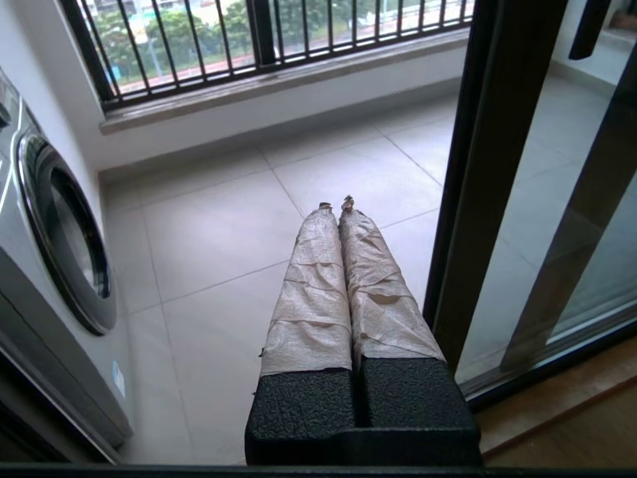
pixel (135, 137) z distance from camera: 177 cm
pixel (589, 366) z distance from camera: 124 cm
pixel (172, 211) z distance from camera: 174 cm
